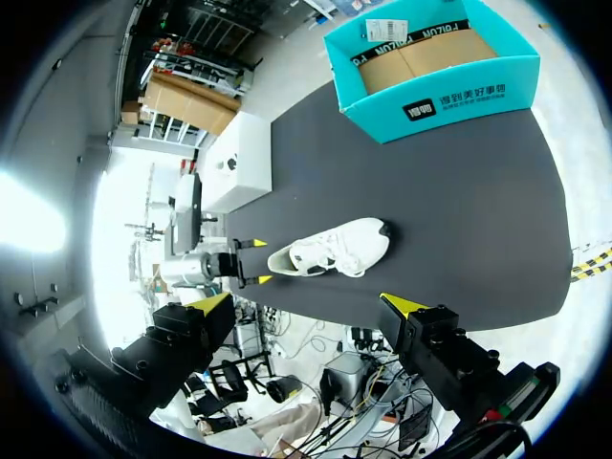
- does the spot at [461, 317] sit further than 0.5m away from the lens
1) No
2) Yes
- 1
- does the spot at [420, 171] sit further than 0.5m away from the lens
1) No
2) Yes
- 1
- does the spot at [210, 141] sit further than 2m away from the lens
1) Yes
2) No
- 1
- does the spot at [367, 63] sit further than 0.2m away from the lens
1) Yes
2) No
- 1
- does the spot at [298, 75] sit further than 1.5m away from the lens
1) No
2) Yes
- 2
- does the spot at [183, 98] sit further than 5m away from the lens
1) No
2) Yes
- 1
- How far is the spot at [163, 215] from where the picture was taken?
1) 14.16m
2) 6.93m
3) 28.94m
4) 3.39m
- 4
